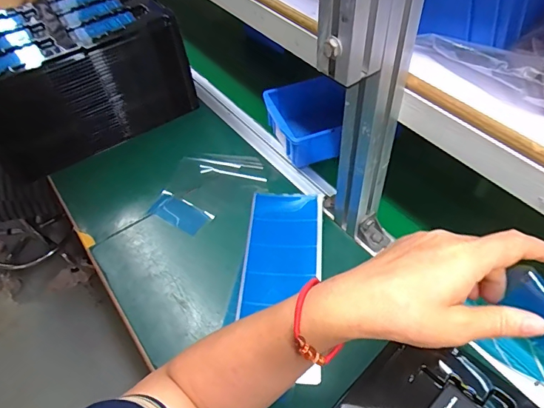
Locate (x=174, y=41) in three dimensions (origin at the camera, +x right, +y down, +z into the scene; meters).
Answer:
(-0.152, -0.251, 0.639)

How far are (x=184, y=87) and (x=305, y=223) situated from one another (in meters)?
0.342

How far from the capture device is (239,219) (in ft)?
1.930

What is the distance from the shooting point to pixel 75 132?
67.9 centimetres

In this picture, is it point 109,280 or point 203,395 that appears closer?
point 203,395

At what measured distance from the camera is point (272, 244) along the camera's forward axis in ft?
1.831

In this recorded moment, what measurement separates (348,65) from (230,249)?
30.1cm

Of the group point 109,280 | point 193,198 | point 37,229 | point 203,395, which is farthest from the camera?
point 37,229

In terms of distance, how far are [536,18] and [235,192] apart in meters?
0.405

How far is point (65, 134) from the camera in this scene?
0.673 meters

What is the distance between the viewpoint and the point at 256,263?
541 millimetres

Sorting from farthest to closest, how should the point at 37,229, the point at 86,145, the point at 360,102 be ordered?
1. the point at 37,229
2. the point at 86,145
3. the point at 360,102

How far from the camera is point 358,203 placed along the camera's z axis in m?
0.511

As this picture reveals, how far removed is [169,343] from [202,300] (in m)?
0.064

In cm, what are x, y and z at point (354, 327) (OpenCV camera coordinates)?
(5.4, 8.1, 27.1)

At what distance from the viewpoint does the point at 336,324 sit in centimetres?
27.5

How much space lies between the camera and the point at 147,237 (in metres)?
0.584

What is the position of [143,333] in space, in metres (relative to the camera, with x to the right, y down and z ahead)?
(-0.160, 0.162, 0.507)

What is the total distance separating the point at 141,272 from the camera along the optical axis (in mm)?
540

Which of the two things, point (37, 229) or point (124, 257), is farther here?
point (37, 229)

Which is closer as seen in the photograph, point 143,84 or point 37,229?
point 143,84

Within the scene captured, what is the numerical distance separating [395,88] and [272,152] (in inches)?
12.42

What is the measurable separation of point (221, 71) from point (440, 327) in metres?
0.876
